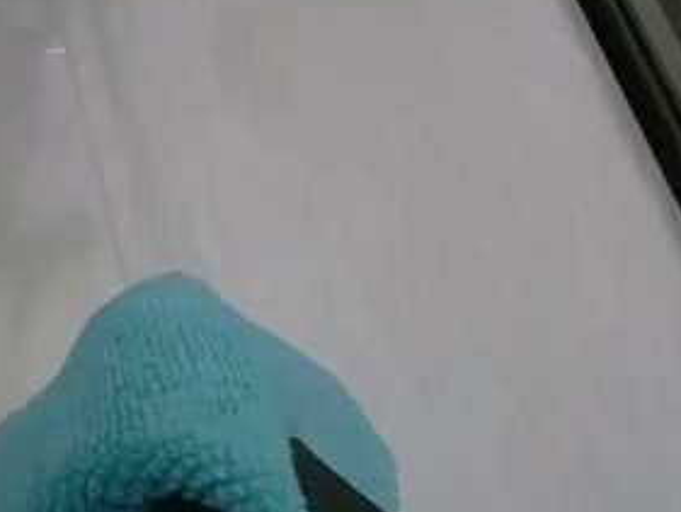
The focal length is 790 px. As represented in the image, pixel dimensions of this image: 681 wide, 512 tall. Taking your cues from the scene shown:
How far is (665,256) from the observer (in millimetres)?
540

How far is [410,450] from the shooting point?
429 millimetres

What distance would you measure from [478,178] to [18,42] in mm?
292

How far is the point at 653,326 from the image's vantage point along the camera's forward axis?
0.513 meters

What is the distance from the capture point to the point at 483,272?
49.1cm

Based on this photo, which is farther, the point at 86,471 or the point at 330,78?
the point at 330,78

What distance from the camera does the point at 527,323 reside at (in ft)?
1.593

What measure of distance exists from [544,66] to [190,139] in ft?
0.827

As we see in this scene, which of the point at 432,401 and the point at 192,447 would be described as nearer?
the point at 192,447

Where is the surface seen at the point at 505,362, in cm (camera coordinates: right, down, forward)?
(9.1, 6.1, 47.0)

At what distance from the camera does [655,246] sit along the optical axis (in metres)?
0.541

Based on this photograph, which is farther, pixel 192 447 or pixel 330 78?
pixel 330 78

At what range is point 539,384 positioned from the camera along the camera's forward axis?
470 millimetres

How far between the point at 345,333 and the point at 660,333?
19.7 centimetres

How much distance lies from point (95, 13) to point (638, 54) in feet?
1.183

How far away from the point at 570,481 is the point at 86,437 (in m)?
0.403

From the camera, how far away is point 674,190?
56.5 centimetres

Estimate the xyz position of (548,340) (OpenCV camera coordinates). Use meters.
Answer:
(0.118, 0.050, 0.485)

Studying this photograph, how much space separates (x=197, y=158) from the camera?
18.14 inches

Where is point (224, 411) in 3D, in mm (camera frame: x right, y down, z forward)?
(-14, 19, 94)

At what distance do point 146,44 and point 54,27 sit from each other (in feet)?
0.185
